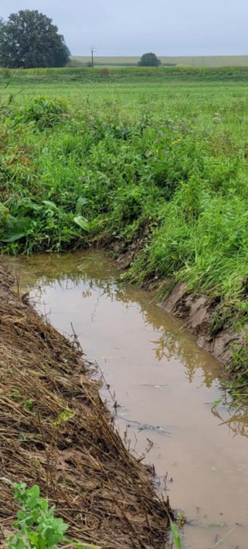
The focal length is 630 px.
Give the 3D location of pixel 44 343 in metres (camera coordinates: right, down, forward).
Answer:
(-0.53, 0.46, 4.19)

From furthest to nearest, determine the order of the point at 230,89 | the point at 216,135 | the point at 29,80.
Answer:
the point at 29,80, the point at 230,89, the point at 216,135

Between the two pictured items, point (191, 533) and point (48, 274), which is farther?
point (48, 274)

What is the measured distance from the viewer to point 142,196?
725 cm

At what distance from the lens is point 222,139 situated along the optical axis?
30.7 ft

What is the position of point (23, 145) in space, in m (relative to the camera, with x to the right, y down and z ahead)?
(-1.38, -1.75, 8.94)

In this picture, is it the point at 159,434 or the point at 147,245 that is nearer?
the point at 159,434

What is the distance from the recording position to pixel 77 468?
279 cm

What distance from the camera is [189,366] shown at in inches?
179

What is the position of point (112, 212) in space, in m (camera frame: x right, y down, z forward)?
(-0.13, -0.70, 7.45)

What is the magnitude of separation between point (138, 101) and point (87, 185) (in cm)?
1238

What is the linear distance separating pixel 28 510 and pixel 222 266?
3.60 m

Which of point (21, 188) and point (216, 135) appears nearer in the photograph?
point (21, 188)

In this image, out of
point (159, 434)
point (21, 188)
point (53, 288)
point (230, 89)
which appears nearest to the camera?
point (159, 434)

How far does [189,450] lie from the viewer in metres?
3.45

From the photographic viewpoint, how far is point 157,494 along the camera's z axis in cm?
303

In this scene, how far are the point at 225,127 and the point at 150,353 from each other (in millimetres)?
7516

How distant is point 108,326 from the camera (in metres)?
5.33

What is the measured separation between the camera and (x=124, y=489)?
283 cm

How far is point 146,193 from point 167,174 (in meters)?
0.40

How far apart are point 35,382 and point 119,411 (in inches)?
26.7

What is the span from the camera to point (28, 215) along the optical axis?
7.59 metres

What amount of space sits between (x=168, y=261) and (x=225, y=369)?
182 cm
